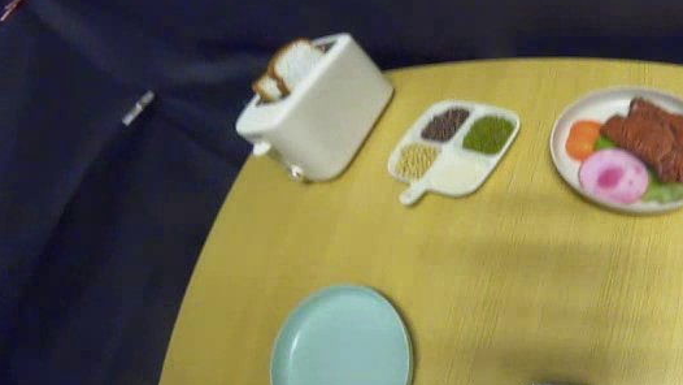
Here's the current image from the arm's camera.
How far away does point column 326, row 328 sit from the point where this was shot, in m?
0.498 m
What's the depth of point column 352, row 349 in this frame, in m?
0.462 m
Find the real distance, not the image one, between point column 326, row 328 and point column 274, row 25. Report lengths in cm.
66.3 cm
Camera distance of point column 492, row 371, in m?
0.357 m
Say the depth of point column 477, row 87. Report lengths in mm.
632 mm
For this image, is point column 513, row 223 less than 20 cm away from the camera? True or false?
false
